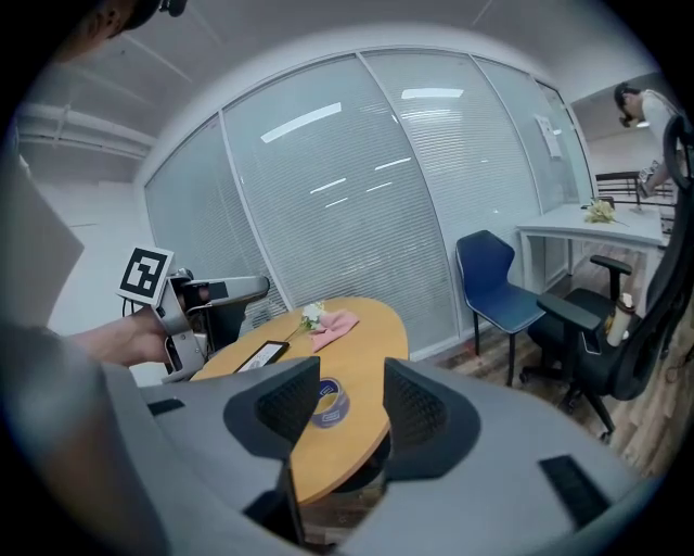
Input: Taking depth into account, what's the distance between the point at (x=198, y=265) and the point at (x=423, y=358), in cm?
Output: Straight line: 186.6 cm.
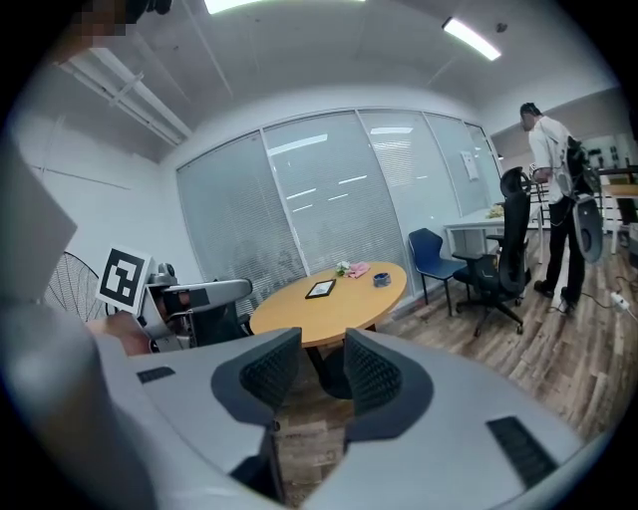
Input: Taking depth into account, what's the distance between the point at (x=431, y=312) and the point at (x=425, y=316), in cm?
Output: Straight line: 8.7 cm.
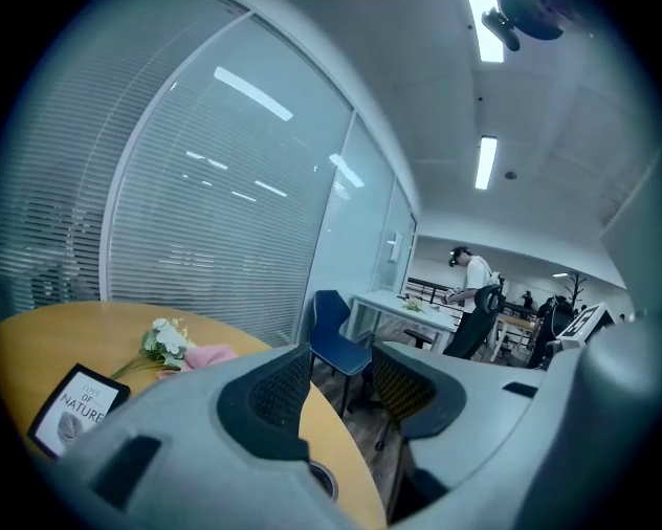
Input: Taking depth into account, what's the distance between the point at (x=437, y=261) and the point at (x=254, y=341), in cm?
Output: Straight line: 416.6 cm.
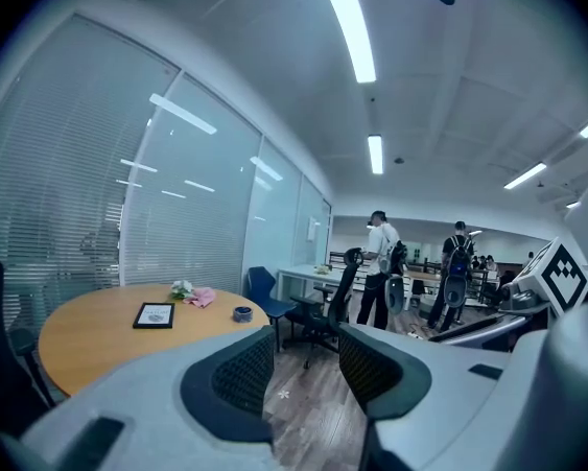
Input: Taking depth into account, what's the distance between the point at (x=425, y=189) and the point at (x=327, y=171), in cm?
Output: Straight line: 276.8 cm.
